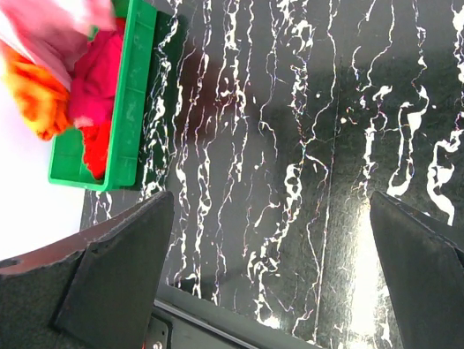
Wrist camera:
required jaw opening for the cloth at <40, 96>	7.0 cm.
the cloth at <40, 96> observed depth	51.1 cm.
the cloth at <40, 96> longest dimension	12.5 cm.
